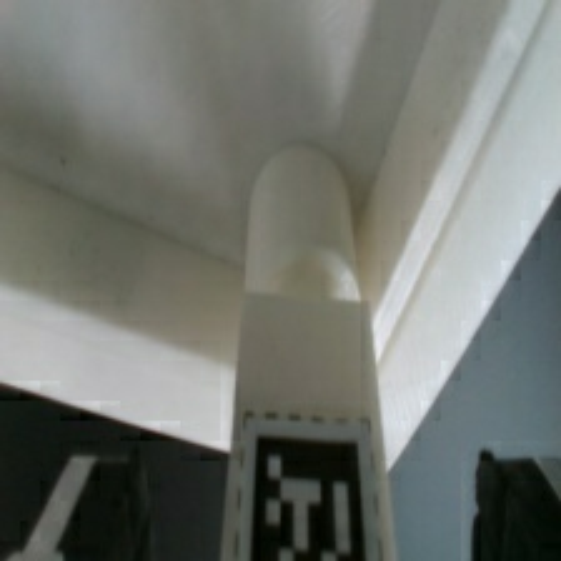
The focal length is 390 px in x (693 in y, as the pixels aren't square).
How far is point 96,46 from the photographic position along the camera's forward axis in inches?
4.19

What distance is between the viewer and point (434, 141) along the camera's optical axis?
93 mm

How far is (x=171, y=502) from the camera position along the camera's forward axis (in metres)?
0.209

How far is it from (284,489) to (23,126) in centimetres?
9.9

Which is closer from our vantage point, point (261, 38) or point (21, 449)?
point (261, 38)

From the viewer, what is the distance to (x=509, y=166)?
0.088 metres

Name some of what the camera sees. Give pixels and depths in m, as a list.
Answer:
- leg (306, 326): 0.091 m
- slab (151, 151): 0.119 m

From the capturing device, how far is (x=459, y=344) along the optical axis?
0.367 feet

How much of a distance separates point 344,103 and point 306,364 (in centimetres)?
4.8

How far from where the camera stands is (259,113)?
0.114m

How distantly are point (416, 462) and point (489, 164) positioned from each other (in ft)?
0.414

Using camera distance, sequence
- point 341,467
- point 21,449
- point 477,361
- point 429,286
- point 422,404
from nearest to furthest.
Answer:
1. point 341,467
2. point 429,286
3. point 422,404
4. point 477,361
5. point 21,449

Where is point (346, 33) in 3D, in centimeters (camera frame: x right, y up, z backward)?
(1.7, 3.6, -10.5)

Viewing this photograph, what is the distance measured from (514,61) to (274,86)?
0.192ft

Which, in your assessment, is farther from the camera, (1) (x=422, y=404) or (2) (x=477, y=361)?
(2) (x=477, y=361)

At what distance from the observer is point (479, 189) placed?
0.299ft

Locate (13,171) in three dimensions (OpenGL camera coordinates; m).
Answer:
(-0.083, 0.018, -0.122)

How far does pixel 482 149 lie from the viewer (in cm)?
8.7
